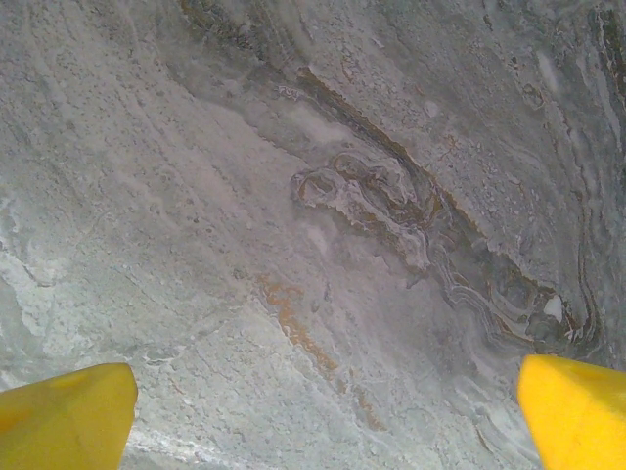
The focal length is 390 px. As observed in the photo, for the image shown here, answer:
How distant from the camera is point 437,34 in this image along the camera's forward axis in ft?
0.82

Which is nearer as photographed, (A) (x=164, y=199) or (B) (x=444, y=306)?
(A) (x=164, y=199)

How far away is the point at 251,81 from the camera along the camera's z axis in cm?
20.5

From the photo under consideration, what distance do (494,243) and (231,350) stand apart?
189mm

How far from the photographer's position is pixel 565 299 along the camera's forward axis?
294 millimetres

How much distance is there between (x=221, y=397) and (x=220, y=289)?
57 millimetres

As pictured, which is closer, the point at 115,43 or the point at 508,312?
the point at 115,43

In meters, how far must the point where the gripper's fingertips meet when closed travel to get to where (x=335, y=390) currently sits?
0.14

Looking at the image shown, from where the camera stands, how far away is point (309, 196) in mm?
218

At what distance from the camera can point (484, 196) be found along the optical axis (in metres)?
0.26

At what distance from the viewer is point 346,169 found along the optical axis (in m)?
0.23

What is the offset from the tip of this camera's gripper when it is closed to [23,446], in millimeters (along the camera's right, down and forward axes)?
(-48, -1, -32)

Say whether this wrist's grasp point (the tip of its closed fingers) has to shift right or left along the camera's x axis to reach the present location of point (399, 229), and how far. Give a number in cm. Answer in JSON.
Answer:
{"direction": "right", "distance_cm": 5.0}

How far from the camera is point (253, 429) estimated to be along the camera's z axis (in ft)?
0.68

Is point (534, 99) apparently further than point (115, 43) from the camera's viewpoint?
Yes

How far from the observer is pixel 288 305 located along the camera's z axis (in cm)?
21.3

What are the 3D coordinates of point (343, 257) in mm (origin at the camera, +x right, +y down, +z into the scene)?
(15, 13, 225)

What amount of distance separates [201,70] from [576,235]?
0.29m

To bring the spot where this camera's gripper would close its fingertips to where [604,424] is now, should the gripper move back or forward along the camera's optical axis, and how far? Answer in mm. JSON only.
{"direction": "back", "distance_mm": 27}

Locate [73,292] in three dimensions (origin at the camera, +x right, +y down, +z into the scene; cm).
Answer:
(-11.3, 2.6, 17.6)

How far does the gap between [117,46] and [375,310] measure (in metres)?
0.20

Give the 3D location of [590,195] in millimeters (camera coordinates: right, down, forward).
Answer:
(218, -32, 304)

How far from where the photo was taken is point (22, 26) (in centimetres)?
16.8

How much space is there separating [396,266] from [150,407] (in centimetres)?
15.6

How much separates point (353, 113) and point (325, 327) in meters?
0.13
